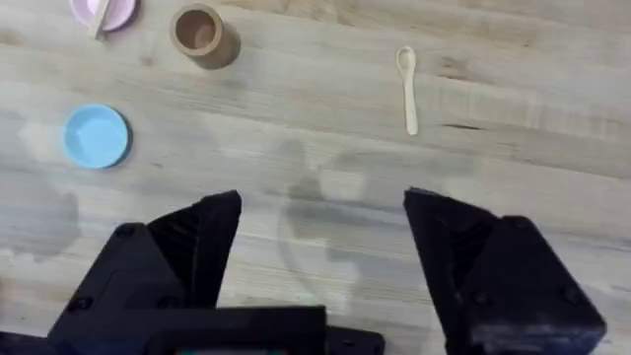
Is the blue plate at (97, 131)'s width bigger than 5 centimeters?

Yep

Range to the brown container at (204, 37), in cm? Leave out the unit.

43.4

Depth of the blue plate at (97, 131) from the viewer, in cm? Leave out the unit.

44.7

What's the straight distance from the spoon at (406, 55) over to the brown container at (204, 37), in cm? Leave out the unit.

25.0

